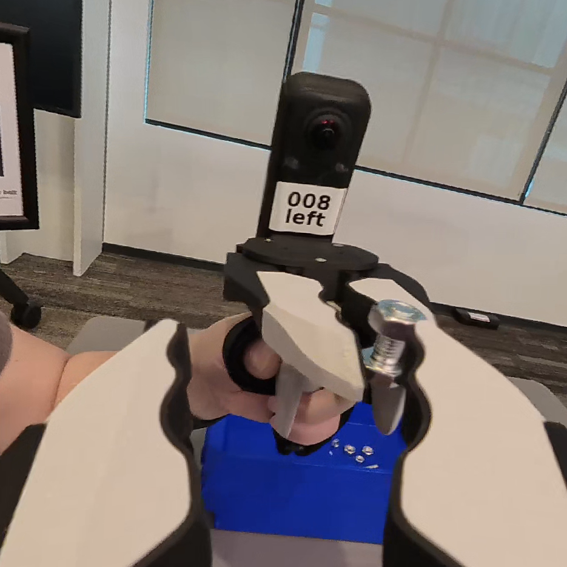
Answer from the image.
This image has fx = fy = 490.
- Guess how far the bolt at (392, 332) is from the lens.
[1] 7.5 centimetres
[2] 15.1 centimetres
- 2
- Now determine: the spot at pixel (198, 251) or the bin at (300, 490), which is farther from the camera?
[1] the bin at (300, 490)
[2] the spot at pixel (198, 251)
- 2
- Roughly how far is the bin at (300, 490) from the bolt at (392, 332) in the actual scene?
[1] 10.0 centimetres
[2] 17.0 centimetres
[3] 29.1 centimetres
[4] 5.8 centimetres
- 3
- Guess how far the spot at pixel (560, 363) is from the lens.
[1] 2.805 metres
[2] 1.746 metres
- 1
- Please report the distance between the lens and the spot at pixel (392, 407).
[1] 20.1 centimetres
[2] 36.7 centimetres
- 1
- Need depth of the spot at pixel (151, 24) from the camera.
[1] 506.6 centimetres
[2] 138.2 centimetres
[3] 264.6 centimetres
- 3
